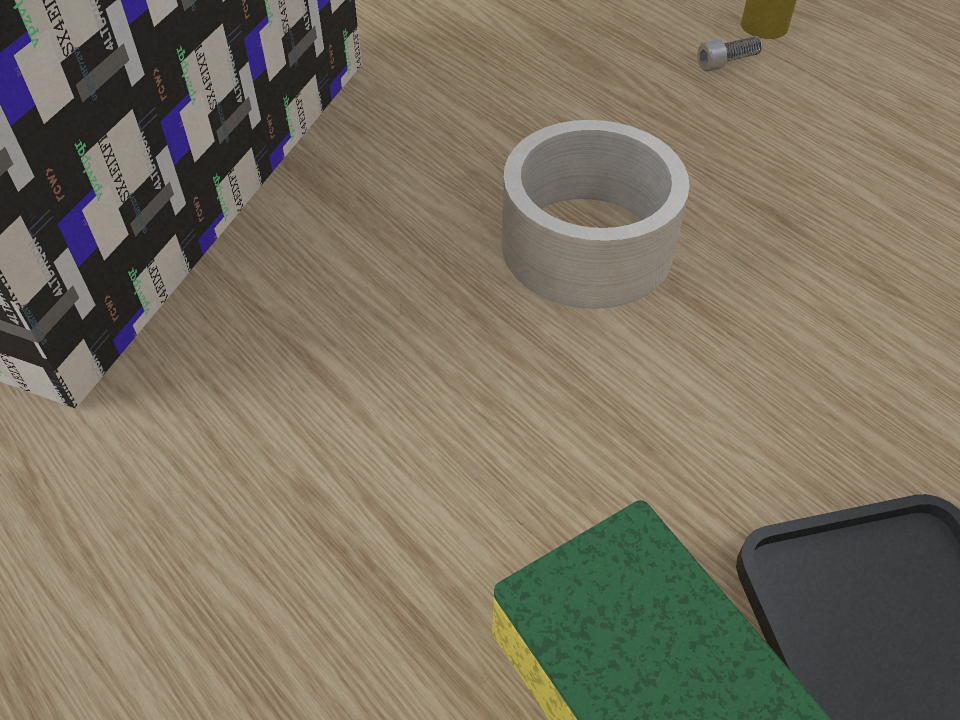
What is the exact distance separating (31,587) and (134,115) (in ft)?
0.676

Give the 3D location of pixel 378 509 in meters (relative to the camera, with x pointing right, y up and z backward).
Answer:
(-0.044, -0.065, -0.396)

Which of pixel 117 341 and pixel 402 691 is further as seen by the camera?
pixel 117 341

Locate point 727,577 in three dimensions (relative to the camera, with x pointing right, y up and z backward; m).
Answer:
(0.102, -0.089, -0.377)

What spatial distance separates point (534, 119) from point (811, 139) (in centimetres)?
16.9

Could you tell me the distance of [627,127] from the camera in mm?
488

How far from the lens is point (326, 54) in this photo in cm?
55.7

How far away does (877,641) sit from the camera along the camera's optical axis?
1.170ft

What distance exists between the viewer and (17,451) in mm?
415

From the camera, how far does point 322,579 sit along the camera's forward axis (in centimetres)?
37.6

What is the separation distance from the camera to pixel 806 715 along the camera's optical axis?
0.302 m

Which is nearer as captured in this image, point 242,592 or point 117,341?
point 242,592

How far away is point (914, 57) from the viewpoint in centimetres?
61.5

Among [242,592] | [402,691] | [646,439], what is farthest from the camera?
[646,439]

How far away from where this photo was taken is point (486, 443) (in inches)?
16.46

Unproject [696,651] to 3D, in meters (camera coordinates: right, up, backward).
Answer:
(0.074, -0.100, -0.315)

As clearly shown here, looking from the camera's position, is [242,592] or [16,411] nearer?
[242,592]

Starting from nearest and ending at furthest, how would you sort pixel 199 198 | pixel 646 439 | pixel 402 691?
pixel 402 691 < pixel 646 439 < pixel 199 198

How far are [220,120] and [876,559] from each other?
37.3 centimetres

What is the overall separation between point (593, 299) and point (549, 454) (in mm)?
93

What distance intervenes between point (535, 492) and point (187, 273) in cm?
22.2

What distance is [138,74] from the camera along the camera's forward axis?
1.320ft

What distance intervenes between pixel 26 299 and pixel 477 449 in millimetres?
200
